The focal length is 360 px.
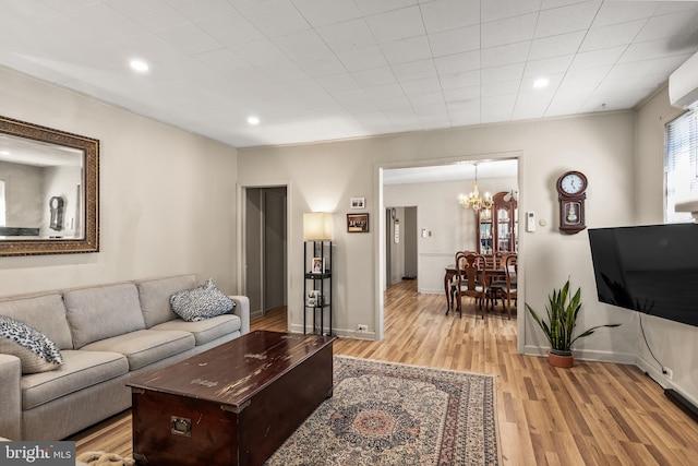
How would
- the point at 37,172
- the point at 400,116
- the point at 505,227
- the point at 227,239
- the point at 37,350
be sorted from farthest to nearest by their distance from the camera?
the point at 505,227 > the point at 227,239 > the point at 400,116 > the point at 37,172 > the point at 37,350

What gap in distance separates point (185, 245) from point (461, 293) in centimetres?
423

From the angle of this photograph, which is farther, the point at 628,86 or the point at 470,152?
the point at 470,152

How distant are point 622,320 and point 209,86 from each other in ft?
14.8

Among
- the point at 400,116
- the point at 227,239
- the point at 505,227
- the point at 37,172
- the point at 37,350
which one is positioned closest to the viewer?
the point at 37,350

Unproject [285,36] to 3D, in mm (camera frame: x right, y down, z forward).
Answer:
(-408, -1256, 2275)

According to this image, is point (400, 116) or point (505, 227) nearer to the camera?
point (400, 116)

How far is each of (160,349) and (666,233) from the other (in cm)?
386

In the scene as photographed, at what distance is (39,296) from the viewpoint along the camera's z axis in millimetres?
2723

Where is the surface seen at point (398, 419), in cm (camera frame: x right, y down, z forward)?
(35, 131, 249)

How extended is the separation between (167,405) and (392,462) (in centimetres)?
128

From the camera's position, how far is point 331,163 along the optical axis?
468 centimetres

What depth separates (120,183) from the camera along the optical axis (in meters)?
3.53

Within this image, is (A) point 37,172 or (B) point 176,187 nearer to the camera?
(A) point 37,172

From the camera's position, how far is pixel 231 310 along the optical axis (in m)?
3.92

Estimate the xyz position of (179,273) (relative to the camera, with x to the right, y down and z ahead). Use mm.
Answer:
(-1988, 473, 4168)

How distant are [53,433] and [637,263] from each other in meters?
4.21

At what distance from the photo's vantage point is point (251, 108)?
11.6 ft

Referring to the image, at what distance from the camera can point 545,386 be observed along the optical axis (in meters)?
3.06

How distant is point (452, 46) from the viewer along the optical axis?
2387 millimetres

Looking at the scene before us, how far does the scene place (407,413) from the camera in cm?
258

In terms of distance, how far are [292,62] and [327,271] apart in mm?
2715

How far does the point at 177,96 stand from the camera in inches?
127
